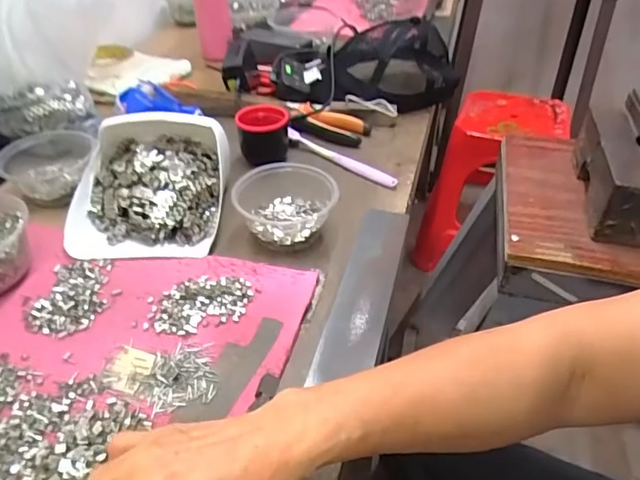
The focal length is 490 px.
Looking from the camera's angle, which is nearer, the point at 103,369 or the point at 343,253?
the point at 103,369

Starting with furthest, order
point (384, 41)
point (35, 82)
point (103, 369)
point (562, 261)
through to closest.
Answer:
point (384, 41)
point (35, 82)
point (562, 261)
point (103, 369)

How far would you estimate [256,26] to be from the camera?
0.95 meters

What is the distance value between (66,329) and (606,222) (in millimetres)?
564

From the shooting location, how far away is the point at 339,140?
67.3cm

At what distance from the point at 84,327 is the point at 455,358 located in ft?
1.00

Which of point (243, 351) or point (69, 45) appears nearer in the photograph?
point (243, 351)

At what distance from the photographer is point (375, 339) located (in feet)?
1.38

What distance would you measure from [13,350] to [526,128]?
1.24 m

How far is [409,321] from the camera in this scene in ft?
3.69

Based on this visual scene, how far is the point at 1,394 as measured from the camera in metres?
0.37

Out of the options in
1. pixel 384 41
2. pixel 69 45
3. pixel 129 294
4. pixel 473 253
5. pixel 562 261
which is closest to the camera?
pixel 129 294

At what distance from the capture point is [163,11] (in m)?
1.08

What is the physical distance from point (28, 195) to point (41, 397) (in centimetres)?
28.2

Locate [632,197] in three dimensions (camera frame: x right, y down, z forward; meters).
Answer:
(0.336, -0.046, 0.531)

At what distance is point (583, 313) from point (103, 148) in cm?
51.1

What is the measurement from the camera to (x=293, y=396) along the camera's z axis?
298mm

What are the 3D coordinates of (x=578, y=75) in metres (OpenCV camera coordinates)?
(0.818, -0.522, 1.562)

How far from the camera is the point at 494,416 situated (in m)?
0.31

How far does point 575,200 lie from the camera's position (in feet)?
2.08

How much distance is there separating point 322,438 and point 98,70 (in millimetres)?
749

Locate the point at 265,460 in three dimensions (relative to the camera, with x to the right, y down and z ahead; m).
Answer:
(-0.029, 0.118, 0.264)

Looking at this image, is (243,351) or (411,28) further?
(411,28)
